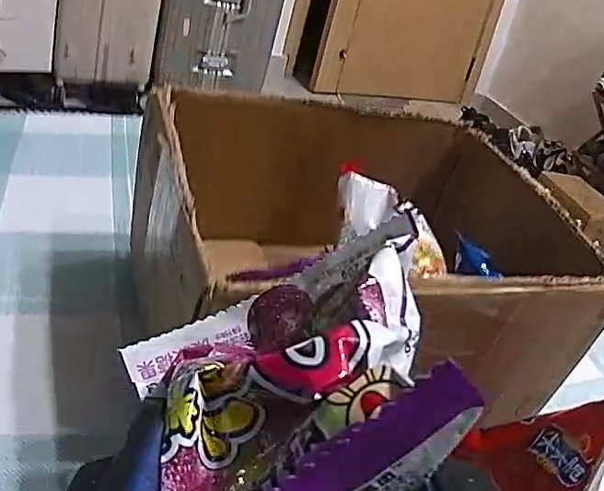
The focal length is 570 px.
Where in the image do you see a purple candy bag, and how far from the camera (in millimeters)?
(293, 426), 105 millimeters

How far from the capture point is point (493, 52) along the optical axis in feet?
9.393

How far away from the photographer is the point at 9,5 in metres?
1.559

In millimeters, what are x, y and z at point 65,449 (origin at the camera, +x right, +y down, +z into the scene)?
(-113, 97, 244)

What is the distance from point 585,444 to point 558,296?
73mm

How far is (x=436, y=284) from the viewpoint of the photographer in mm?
222

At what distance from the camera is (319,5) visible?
2.319 m

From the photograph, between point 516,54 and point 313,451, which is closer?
point 313,451

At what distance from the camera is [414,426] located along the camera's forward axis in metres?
0.084

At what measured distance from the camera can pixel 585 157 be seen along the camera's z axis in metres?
1.978

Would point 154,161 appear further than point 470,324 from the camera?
Yes

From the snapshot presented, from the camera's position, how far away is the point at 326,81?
249.5 cm

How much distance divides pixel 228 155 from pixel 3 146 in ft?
0.824

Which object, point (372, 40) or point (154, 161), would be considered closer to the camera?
point (154, 161)

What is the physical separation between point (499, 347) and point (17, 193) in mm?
363

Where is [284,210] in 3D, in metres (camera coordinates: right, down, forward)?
(-0.012, -0.024, 0.387)

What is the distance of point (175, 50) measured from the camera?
5.803ft

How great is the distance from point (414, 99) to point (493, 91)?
52.6 centimetres
